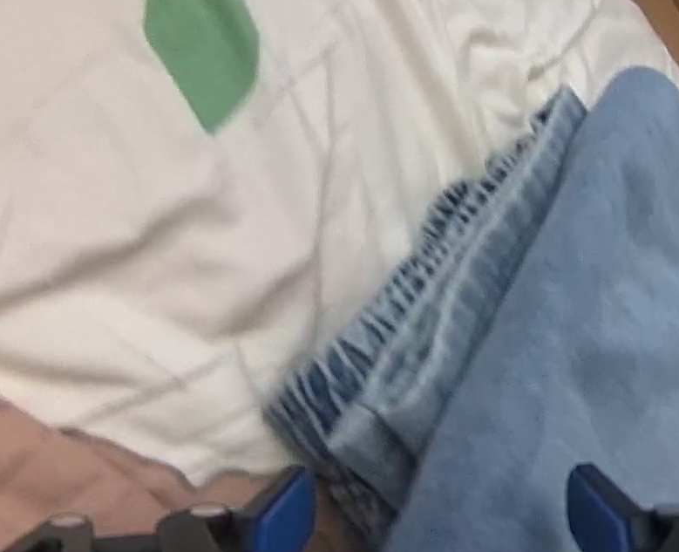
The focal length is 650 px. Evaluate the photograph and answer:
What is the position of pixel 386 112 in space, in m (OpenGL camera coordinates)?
(0.019, 0.070, -0.268)

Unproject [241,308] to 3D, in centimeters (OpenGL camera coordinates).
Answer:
(-3.4, -1.1, -21.9)

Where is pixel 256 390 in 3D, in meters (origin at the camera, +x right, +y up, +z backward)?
(-0.029, -0.039, -0.220)

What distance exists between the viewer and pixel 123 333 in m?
0.196

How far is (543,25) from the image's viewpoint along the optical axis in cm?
33.8

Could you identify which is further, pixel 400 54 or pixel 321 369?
pixel 400 54

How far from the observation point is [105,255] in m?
0.195

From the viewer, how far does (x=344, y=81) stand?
0.256m

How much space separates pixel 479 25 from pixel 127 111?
7.52 inches

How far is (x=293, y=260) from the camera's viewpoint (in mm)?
228

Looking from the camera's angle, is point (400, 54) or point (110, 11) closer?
point (110, 11)

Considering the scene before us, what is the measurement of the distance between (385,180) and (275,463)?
0.123m

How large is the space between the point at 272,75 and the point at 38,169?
3.68 inches

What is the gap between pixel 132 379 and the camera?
195mm

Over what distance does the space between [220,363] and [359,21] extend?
0.156 meters

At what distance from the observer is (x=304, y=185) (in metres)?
0.233

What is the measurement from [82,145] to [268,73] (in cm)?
7.5

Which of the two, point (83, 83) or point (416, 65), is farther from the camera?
point (416, 65)

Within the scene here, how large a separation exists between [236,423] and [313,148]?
10.3 cm

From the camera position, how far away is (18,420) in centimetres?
17.1

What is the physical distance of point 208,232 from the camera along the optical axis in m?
0.214
